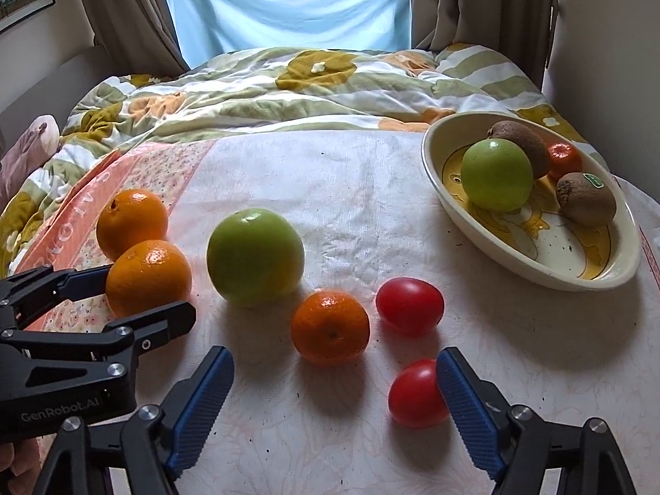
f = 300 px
Set the gripper width for the small mandarin: how wide is it, in mm? Answer in JSON. -> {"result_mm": 36}
From this vantage point, how far off is the floral quilt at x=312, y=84, in mm? Answer in JSON. -> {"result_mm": 713}
What's the camera's distance to the small mandarin, in mm? Answer in JSON. -> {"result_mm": 129}
Work out which of the oval cream bowl and the red tomato is closer to the camera. Answer in JSON. -> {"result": "red tomato"}
